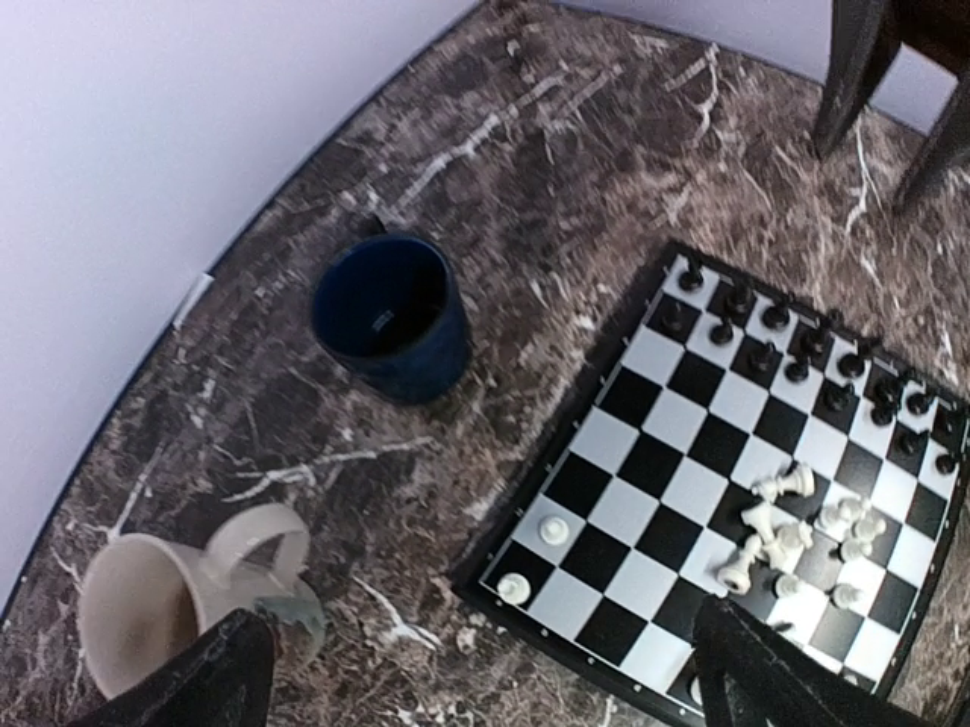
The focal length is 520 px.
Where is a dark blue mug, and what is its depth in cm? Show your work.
Pixel: (388, 314)
Opposite edges: (333, 262), (465, 365)
Apparent size = sqrt((465 - 333)^2 + (365 - 262)^2) = 167 px
True size: about 10.7 cm
Depth = focal length * true size / apparent size = 520 * 10.7 / 167 = 33.3 cm
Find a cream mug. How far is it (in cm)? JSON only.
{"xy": [153, 591], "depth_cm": 23.7}
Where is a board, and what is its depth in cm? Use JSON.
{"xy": [647, 470], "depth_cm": 29.2}
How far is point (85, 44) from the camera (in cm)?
26.2
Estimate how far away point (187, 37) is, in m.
0.330
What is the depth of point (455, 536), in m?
0.315
